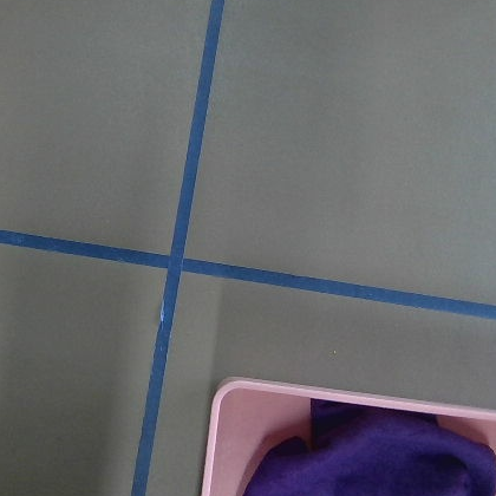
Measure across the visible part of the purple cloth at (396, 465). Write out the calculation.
Actual size ≈ 16.5 cm
Endpoints: (260, 465), (495, 465)
Apparent size = 495 - 260 = 235 px
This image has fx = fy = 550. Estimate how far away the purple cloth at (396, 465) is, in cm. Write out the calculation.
Distance from the camera = focal length × actual size / apparent size = 550 × 16.5 / 235 = 38.6 cm
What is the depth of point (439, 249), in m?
0.423
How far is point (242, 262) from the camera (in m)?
0.419
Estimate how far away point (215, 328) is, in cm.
41.4
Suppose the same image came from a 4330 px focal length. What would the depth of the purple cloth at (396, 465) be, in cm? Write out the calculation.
Distance from the camera = focal length × actual size / apparent size = 4330 × 16.5 / 235 = 304.0 cm
